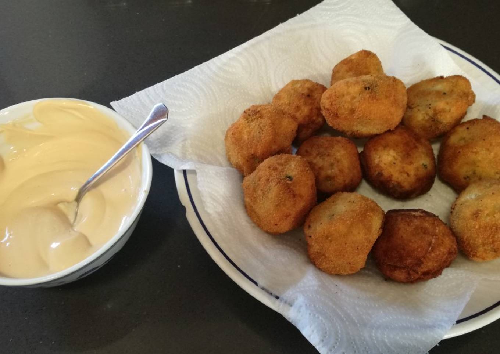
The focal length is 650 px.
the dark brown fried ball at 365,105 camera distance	43 cm
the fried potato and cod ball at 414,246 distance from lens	40 cm
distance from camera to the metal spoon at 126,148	40 cm
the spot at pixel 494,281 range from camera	39 cm
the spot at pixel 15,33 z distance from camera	58 cm
